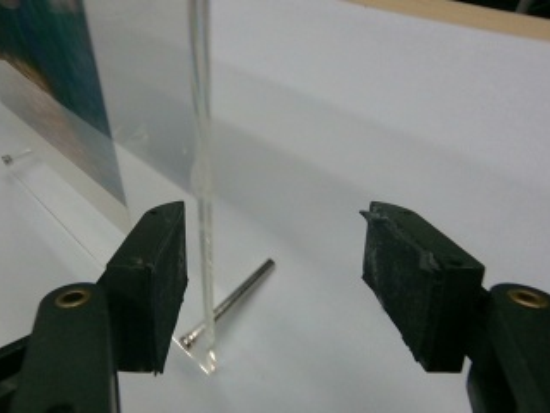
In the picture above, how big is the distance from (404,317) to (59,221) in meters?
0.25

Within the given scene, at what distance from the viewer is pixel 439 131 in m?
0.30

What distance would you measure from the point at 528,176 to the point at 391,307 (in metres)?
0.23

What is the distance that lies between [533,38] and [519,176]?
0.23 metres

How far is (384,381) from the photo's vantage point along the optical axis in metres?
0.18

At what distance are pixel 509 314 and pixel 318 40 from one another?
1.268 feet

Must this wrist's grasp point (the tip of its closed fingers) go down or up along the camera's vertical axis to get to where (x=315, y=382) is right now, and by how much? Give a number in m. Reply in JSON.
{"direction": "down", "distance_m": 0.077}

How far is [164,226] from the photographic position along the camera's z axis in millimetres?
85

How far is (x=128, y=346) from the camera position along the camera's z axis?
72 mm

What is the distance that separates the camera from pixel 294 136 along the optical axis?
303 millimetres

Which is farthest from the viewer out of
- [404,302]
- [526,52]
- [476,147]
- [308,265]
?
[526,52]

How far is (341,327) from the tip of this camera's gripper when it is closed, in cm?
11.0

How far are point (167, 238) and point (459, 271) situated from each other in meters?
0.06

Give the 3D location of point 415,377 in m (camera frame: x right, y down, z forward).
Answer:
(0.067, 0.082, 0.183)

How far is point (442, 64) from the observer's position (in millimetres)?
356

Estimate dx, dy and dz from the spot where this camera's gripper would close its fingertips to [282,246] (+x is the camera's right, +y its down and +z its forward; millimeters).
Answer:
(5, 17, 122)

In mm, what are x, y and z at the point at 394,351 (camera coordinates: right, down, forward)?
(59, 73, 192)

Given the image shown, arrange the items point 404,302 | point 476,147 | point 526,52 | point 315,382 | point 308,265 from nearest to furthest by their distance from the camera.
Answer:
1. point 404,302
2. point 315,382
3. point 308,265
4. point 476,147
5. point 526,52

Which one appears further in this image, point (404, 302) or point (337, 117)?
point (337, 117)

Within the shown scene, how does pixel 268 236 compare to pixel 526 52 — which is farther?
pixel 526 52

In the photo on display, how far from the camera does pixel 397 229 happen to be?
8.7 centimetres

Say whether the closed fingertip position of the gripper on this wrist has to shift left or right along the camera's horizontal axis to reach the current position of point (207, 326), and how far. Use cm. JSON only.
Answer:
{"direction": "left", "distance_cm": 3.6}

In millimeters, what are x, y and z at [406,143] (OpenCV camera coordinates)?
(99, -48, 291)

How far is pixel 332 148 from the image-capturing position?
291 millimetres

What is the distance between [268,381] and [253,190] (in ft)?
0.42

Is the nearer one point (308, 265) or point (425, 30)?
point (308, 265)

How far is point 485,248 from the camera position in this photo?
22.9cm
